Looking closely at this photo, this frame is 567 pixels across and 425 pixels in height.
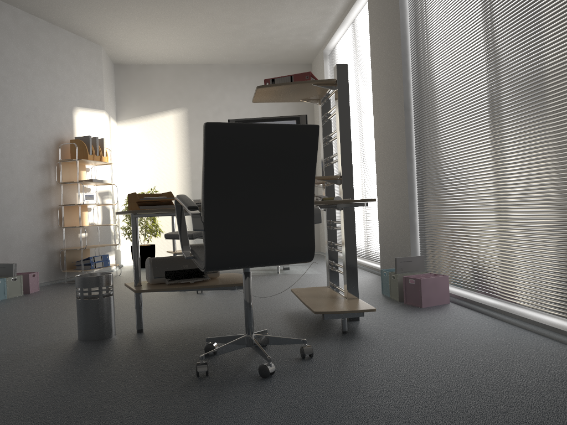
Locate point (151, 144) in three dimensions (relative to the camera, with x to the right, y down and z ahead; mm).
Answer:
(-1973, -1018, 7368)

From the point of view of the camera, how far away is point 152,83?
7.37 m

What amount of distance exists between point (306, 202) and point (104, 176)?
4.99 m

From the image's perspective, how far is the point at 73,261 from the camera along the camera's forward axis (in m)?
5.76

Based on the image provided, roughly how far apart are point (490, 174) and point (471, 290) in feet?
2.69

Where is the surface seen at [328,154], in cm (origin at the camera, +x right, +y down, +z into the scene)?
(32, -41, 345)

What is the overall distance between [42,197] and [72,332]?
293 cm

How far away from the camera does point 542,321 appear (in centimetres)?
254

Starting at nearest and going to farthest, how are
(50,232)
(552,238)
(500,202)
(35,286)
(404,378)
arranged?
(404,378), (552,238), (500,202), (35,286), (50,232)

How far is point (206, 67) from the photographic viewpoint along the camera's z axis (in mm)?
7485

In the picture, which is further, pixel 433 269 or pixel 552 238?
pixel 433 269

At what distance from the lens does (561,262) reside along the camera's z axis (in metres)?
2.46

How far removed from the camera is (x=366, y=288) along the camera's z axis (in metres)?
4.16

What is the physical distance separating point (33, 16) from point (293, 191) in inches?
191

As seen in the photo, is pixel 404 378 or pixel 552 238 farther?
pixel 552 238

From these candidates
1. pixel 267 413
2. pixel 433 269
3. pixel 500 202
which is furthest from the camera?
pixel 433 269

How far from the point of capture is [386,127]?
181 inches

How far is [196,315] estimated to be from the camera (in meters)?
3.39

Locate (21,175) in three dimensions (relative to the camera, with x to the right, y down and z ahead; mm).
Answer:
(-2771, -389, 5189)

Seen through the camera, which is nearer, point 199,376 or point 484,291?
point 199,376

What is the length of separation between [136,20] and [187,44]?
98cm

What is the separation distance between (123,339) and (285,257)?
127cm

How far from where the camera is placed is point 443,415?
159cm
